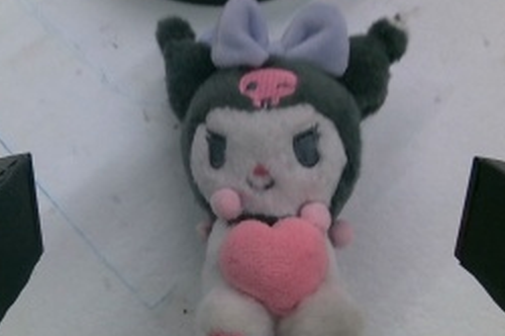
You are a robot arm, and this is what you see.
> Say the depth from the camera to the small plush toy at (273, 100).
approximately 13.3 centimeters
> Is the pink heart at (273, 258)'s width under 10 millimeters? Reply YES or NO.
NO
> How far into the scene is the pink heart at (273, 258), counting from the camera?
approximately 11.5 centimeters
